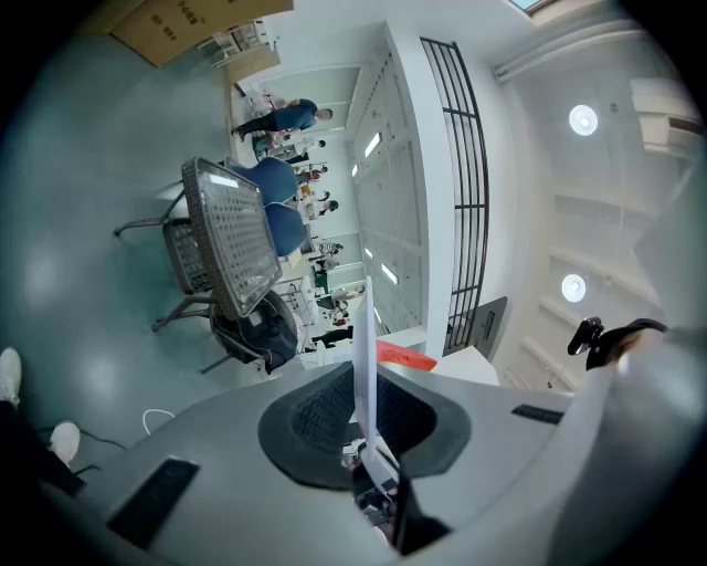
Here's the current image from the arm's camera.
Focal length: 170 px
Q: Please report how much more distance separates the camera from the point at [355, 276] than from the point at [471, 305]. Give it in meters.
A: 4.66
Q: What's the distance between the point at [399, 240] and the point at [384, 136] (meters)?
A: 2.40
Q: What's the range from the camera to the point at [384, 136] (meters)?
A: 3.00
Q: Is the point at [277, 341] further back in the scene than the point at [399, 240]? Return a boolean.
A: False
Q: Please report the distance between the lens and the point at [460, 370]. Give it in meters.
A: 2.76
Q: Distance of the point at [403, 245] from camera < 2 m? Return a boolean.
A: False
